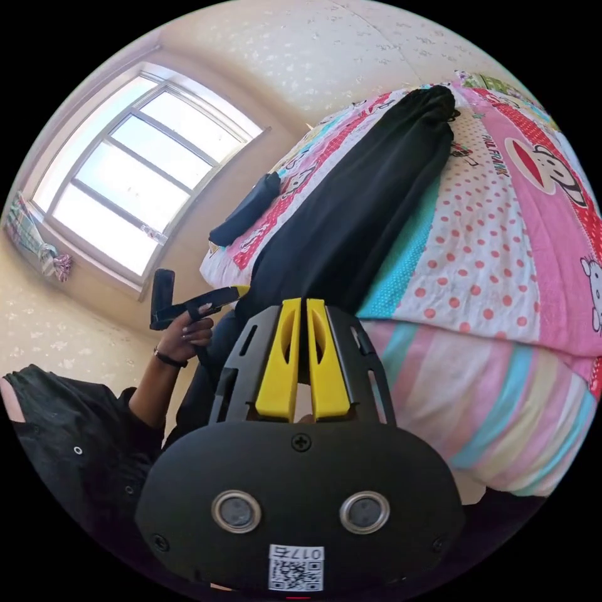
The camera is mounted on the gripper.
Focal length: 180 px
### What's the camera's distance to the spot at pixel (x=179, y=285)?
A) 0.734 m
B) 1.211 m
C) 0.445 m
B

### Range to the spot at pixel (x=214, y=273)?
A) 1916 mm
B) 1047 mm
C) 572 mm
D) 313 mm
C

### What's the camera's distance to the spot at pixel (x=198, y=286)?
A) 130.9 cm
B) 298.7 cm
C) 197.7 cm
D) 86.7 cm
A

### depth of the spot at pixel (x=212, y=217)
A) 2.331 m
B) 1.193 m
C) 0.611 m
B

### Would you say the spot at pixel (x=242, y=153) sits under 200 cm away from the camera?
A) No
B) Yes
B

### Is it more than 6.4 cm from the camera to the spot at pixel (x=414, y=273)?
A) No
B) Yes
B

